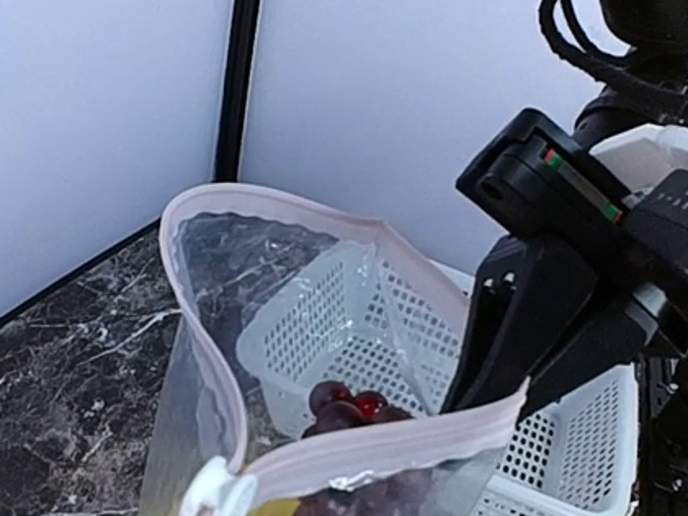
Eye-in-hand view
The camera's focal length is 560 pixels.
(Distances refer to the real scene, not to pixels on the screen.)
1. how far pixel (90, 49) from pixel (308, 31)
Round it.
34 cm
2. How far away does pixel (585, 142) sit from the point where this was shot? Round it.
18 cm
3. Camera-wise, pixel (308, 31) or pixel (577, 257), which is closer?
pixel (577, 257)
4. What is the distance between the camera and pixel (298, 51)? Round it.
83 cm
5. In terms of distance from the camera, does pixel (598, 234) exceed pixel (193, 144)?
no
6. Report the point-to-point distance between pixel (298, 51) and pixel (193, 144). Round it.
22 cm
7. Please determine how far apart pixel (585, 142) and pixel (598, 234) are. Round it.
5 cm
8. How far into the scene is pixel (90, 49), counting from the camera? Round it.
58 cm
